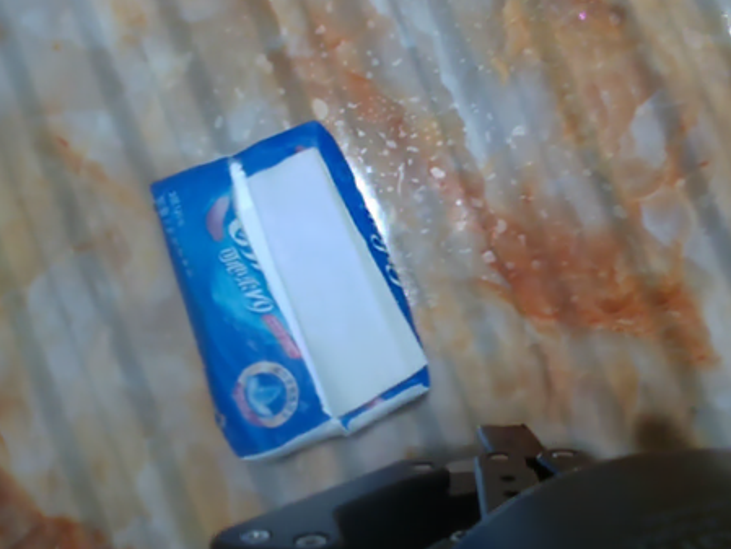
**Question:** Depth estimate for point (427, 41), please. In meters, please.
**Answer:** 0.40 m

**Question:** Tell me the distance from the viewpoint to point (562, 235). In meters, please.
**Answer:** 0.39 m

**Question:** Tell me how far into the scene point (398, 455) sits, measured from the camera. In meters, please.
**Answer:** 0.39 m

**Question:** Camera-to-point (212, 520) range? In meters, please.
**Answer:** 0.39 m

**Question:** For this image, determine the depth of point (231, 38). In meters, please.
**Answer:** 0.40 m

**Question:** What's the distance from my viewpoint to point (448, 256)? In meters, please.
**Answer:** 0.39 m

**Question:** What's the range from the camera to point (482, 18)? In meters, please.
**Answer:** 0.40 m

